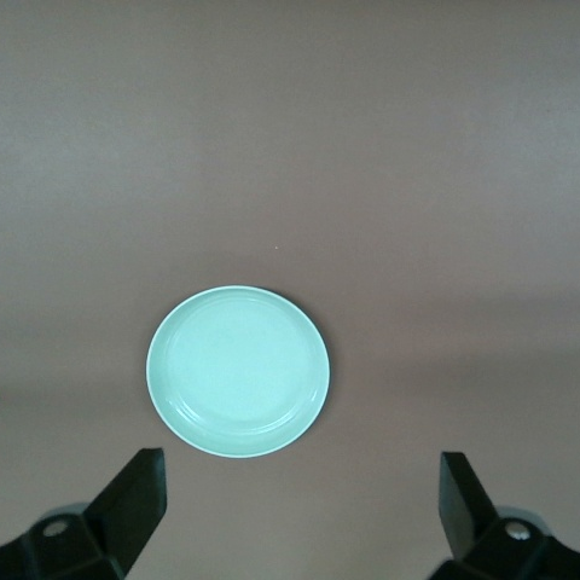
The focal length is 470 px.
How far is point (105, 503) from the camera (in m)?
0.116
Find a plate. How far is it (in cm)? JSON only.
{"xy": [236, 359], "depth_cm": 53.3}
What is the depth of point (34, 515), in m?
0.557
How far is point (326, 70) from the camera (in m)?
0.485
